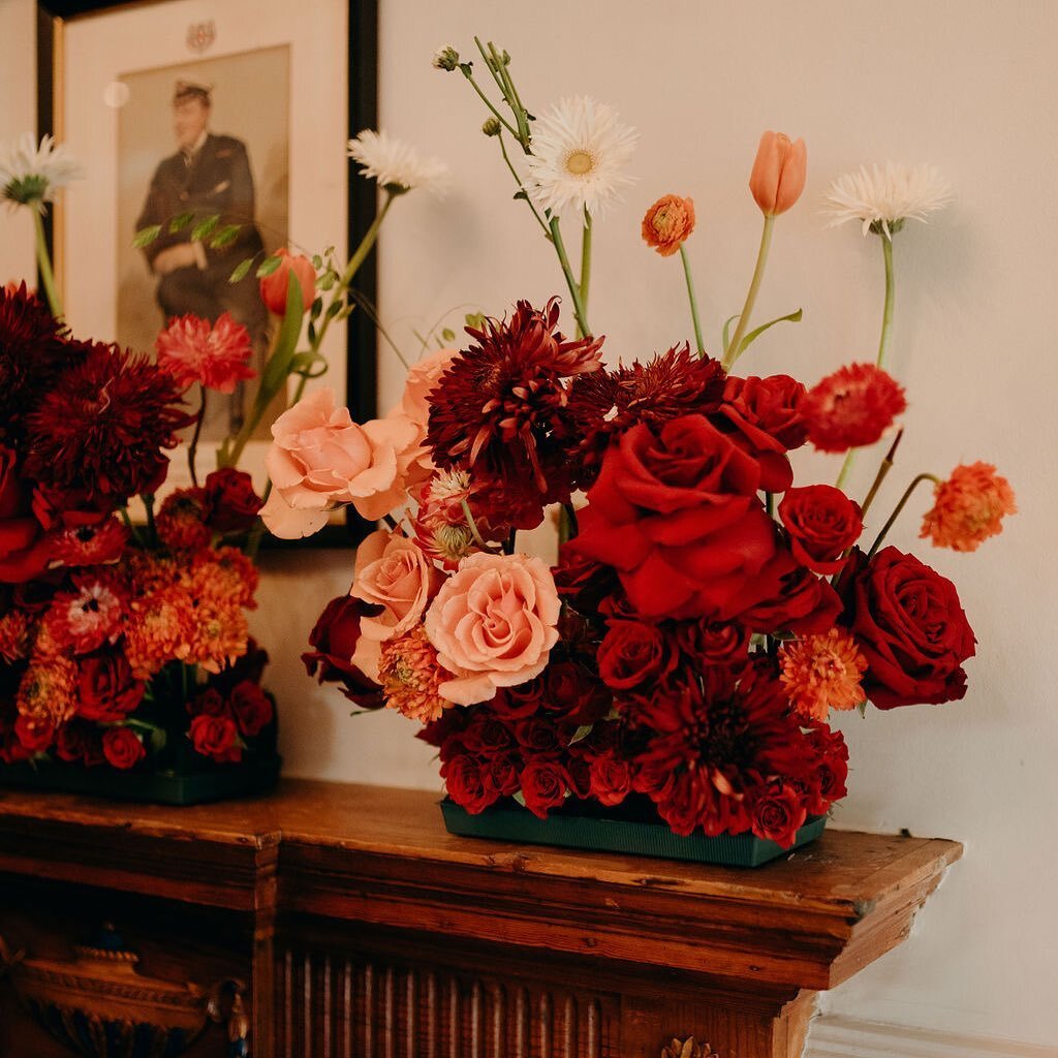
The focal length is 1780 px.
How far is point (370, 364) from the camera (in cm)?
156.9
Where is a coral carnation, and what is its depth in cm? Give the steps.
Pixel: (851, 407)
Edges: (808, 430), (898, 383)
Span in pixels = sqrt((898 - 808)**2 + (430 - 383)**2) = 102 px
Physical span ~ 6.0 cm
Distance = focal length * physical span / span in pixels = 1780 * 6.0 / 102 = 104.7 cm
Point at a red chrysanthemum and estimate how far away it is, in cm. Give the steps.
Pixel: (511, 404)
Edges: (490, 480), (554, 299)
Span in pixels = sqrt((554 - 490)**2 + (480 - 299)**2) = 192 px
Physical span ~ 12.8 cm
Distance = focal length * physical span / span in pixels = 1780 * 12.8 / 192 = 118.7 cm
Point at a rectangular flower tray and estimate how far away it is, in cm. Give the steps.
Pixel: (619, 833)
Edges: (444, 817), (812, 839)
Span in pixels = sqrt((812 - 444)**2 + (839 - 817)**2) = 369 px
Physical span ~ 25.5 cm
Distance = focal length * physical span / span in pixels = 1780 * 25.5 / 369 = 123.0 cm
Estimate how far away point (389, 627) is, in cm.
124.4
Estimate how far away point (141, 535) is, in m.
1.465
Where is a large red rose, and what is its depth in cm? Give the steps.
Pixel: (680, 523)
Edges: (623, 434), (740, 612)
Span in pixels = sqrt((740 - 623)**2 + (612 - 434)**2) = 213 px
Physical span ~ 13.3 cm
Distance = focal length * physical span / span in pixels = 1780 * 13.3 / 213 = 111.1 cm
